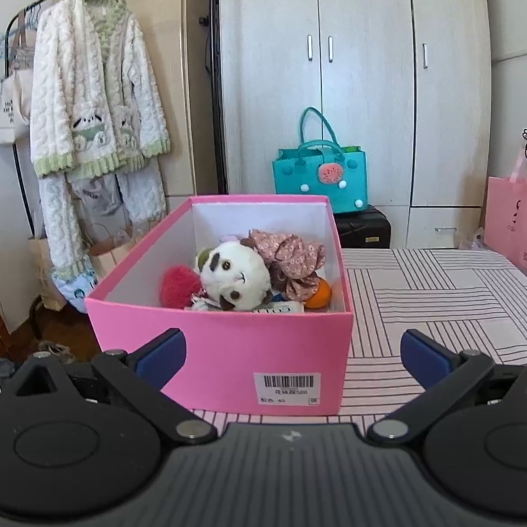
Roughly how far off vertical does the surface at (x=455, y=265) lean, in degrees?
90 degrees

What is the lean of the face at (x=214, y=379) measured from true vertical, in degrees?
2 degrees

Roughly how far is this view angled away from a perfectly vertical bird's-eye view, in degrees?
64 degrees

